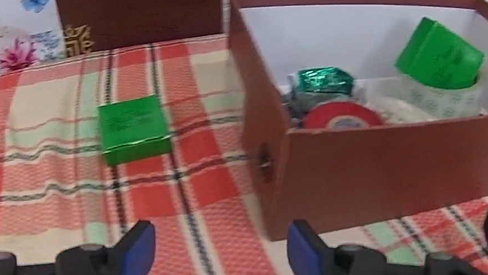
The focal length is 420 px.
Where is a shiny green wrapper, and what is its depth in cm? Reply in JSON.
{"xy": [323, 81], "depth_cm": 34.3}
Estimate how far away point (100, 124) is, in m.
0.356
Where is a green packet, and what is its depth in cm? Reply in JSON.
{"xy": [440, 58], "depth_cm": 33.9}
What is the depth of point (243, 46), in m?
0.301
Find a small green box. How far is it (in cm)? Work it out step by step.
Location: (134, 131)
Endpoints: (99, 137), (167, 123)
Span in the image = √((167 − 99)² + (137 − 123)²) = 69 px
True span ≈ 5.9 cm
Distance = focal length × true span / span in the image = 420 × 5.9 / 69 = 35.9 cm
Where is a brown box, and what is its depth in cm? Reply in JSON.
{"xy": [426, 156], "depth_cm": 24.2}
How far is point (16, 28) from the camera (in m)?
0.455
